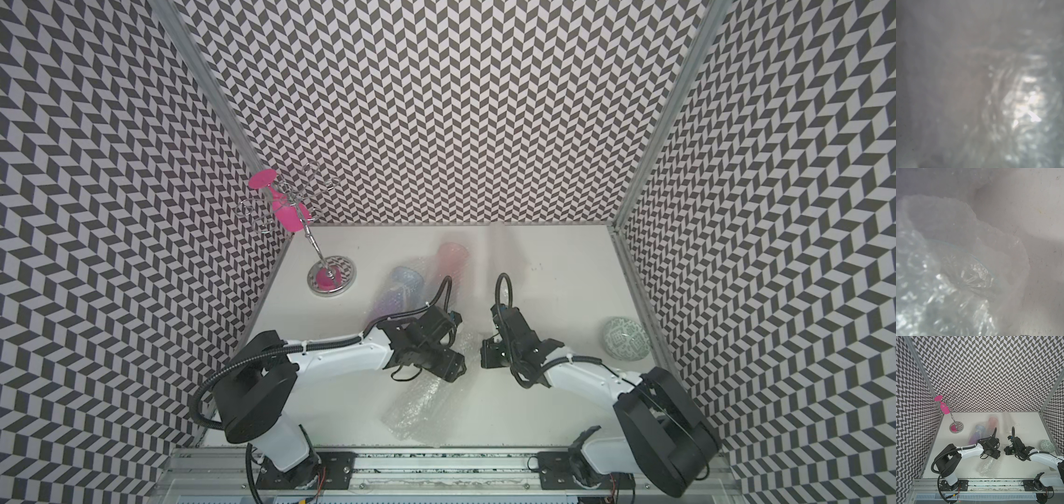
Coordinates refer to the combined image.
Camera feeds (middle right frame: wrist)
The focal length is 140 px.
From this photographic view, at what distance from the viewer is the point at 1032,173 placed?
0.422ft

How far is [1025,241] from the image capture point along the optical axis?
127 millimetres

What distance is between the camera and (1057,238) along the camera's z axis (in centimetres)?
11.1

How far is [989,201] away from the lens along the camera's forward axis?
0.484ft

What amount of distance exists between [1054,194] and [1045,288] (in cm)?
7.5

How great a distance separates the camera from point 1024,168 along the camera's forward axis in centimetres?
13.3

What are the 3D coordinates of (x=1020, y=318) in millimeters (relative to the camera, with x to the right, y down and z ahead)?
(37, 56, 123)

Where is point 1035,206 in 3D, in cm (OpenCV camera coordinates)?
(5.0, -3.8, 12.4)

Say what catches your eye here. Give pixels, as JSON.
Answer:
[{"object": "clear glass vase", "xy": [966, 274]}, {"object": "wrap", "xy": [906, 318]}]

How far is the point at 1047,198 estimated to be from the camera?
0.119 meters

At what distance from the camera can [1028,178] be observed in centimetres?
13.0

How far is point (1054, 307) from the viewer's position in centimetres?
10.7
